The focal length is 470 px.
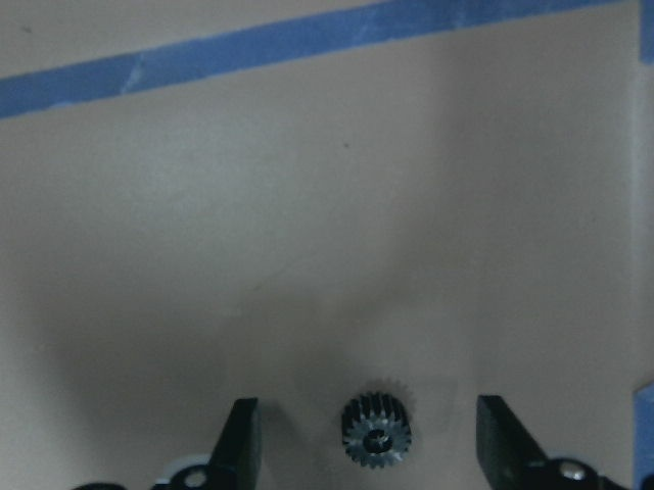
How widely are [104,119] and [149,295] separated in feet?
0.173

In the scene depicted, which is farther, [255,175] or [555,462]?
[255,175]

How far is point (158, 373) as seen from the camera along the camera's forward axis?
0.153 metres

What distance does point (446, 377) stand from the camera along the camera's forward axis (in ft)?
0.508

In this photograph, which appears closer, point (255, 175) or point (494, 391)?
point (255, 175)

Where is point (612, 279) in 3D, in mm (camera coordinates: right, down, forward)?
(87, 10, 146)

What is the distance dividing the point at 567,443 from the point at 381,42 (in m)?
0.145

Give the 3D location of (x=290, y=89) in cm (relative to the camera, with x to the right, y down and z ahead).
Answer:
(-1.1, -4.3, 12.9)

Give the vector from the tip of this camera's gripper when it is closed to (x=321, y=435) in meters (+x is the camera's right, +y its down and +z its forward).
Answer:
(-0.015, 0.007, 0.001)

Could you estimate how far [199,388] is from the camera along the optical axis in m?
0.155

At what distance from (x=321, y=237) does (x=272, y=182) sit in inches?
0.85

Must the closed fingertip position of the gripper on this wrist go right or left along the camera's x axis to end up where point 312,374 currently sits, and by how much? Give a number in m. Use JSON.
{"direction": "left", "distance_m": 0.018}

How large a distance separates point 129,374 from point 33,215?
2.24 inches

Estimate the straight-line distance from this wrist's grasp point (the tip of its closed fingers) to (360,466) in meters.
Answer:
0.020

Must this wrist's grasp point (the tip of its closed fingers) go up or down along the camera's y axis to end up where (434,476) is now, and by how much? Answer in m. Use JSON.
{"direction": "down", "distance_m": 0.023}

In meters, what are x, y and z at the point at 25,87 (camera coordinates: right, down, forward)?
(-0.083, -0.043, 0.128)

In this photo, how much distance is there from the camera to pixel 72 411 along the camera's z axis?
0.157 metres

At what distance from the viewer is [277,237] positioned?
0.141 metres

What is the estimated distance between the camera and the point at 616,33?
12.6 cm

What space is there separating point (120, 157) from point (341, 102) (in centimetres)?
6.4

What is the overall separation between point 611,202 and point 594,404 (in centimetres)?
6.9

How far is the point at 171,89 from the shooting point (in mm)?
129

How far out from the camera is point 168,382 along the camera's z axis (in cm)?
15.4

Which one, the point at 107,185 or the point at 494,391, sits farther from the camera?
the point at 494,391

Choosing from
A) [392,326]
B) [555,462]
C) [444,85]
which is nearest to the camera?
[555,462]

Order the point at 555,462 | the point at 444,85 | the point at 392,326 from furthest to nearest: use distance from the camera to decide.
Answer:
1. the point at 392,326
2. the point at 444,85
3. the point at 555,462

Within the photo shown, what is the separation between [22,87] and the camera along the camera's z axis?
0.128 metres
